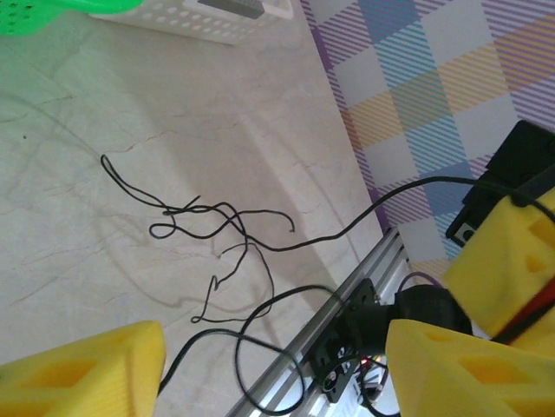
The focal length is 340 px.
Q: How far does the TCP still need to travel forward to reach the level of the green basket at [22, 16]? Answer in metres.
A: 0.163
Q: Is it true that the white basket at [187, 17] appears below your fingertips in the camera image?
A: no
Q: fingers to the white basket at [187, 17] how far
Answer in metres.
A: 0.314
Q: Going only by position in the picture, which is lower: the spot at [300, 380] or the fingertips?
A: the spot at [300, 380]
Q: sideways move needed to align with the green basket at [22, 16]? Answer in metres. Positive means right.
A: -0.149
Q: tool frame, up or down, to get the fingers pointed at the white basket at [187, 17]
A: up
